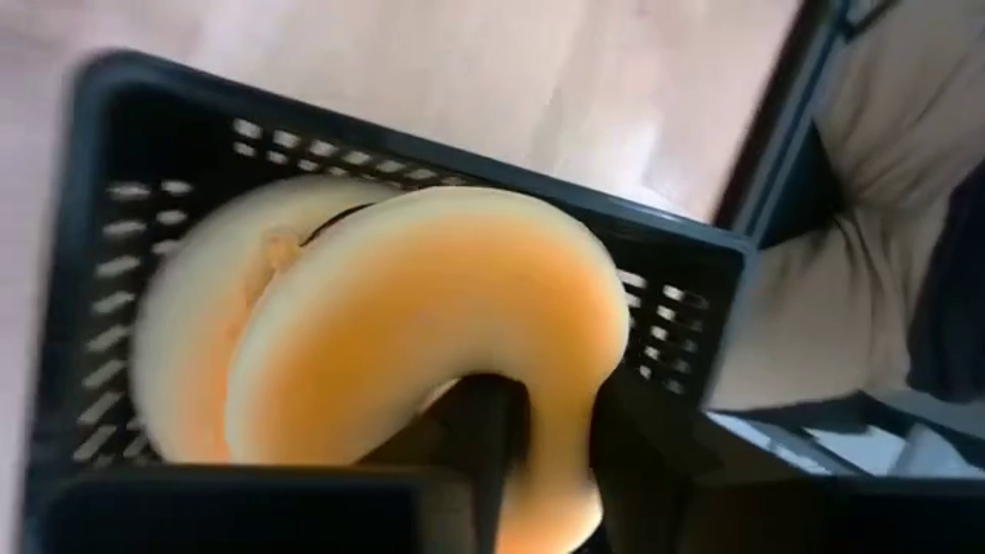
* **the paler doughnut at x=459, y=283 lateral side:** Left.
